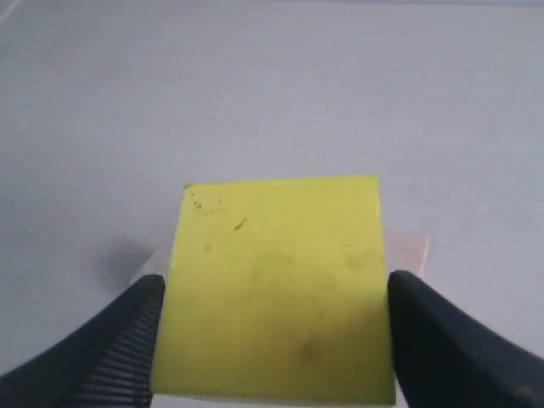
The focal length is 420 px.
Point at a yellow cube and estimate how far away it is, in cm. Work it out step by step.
Pixel: (274, 310)
Edge pixels: (167, 289), (386, 289)
Span in pixels = 386 − 167 = 219 px
Real span ≈ 5.7 cm
Distance = focal length × real span ÷ span in pixels = 420 × 5.7 ÷ 219 = 10.9 cm
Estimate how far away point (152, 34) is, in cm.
56.9
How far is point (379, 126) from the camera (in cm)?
39.3
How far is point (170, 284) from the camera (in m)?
0.115
